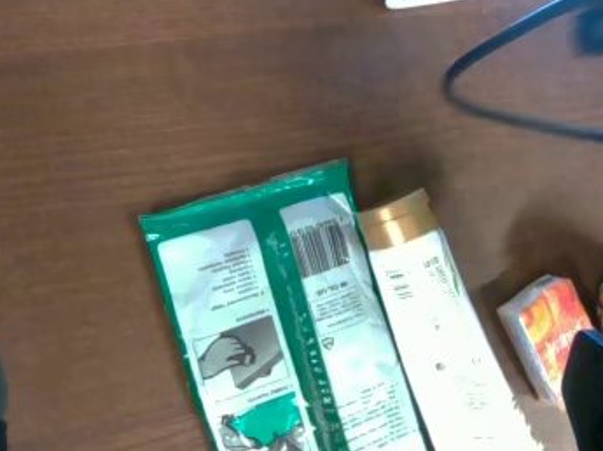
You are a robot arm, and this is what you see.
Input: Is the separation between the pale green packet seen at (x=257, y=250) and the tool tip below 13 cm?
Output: No.
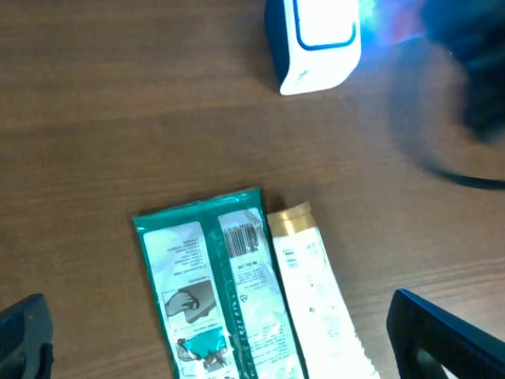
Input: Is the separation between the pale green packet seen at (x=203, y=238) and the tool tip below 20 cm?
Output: No.
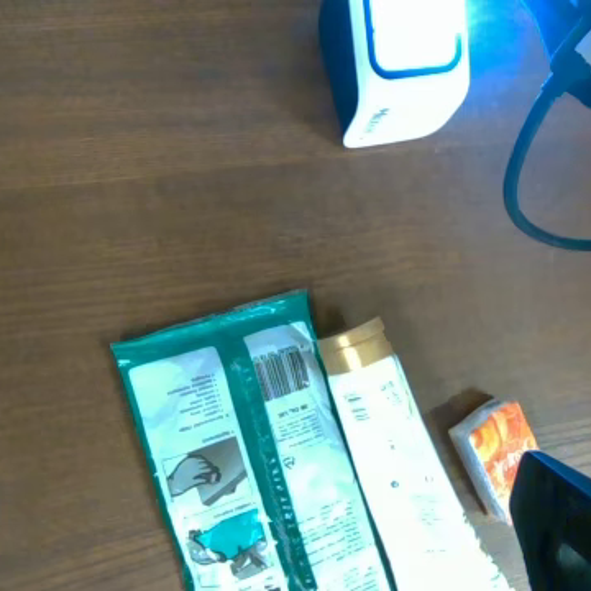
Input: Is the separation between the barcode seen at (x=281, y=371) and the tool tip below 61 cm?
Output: Yes.
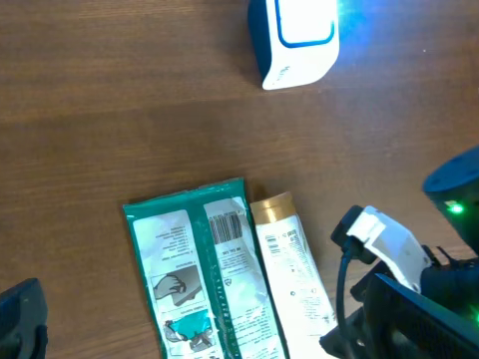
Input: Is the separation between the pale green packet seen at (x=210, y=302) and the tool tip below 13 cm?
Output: No.
